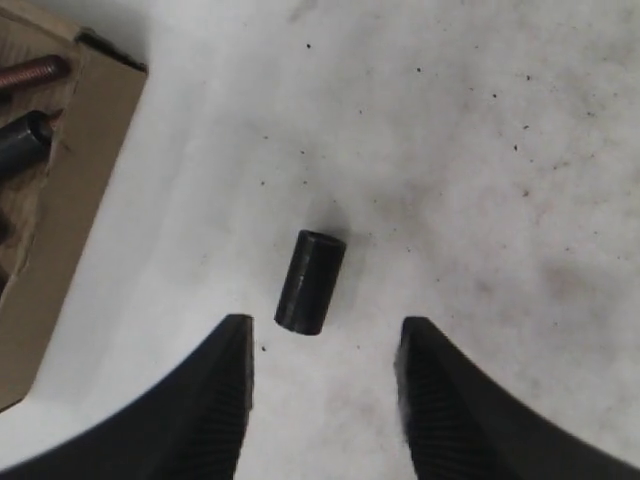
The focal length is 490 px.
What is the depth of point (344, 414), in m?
0.19
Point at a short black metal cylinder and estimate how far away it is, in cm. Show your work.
Position in the image: (311, 283)
Edges: (295, 332), (324, 234)
Size in the image = sqrt((324 - 295)**2 + (332 - 234)**2) = 102 px
Physical size ~ 3.6 cm
Depth = focal length * physical size / size in the image = 490 * 3.6 / 102 = 17.3 cm
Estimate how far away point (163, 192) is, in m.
0.20
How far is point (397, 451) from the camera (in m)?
0.18
